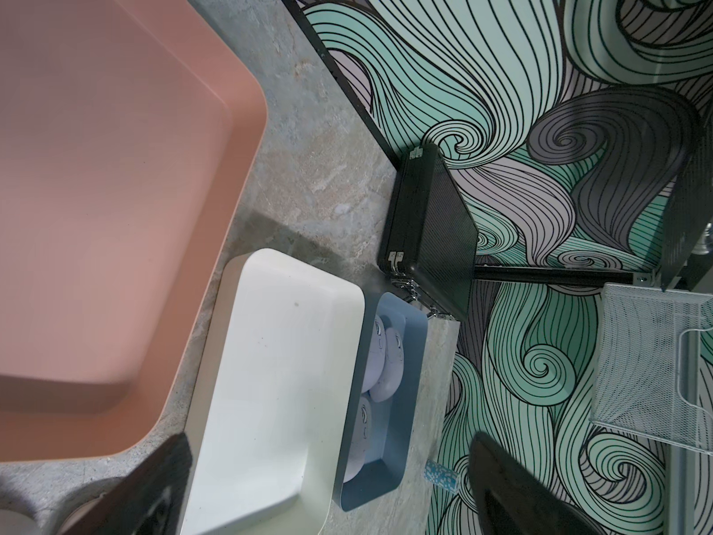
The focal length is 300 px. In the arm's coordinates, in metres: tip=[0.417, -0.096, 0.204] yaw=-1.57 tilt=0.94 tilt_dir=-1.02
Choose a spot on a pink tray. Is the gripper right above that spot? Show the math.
Pink tray: at (85, 127)
Where the gripper would land: (132, 341)
Offset right in the picture ≈ -0.025 m
Offset up in the picture ≈ 0.136 m
Picture right, in the arm's axes = (cos(yaw), sin(yaw)) = (cos(-1.57), sin(-1.57)) = (0.001, -1.000)
Picture up, in the arm's axes = (-sin(yaw), cos(yaw)) = (1.000, 0.001)
Move = offset right × picture right + offset up × picture up = -0.025 × (0.001, -1.000) + 0.136 × (1.000, 0.001) = (0.136, 0.025) m
New position = tip + move = (0.417, -0.096) + (0.136, 0.025) = (0.553, -0.071) m
Length of the move = √(0.136² + 0.025²) = 0.138 m
Lined up (within 0.02 m)? 0.138 ≥ 0.02, so no
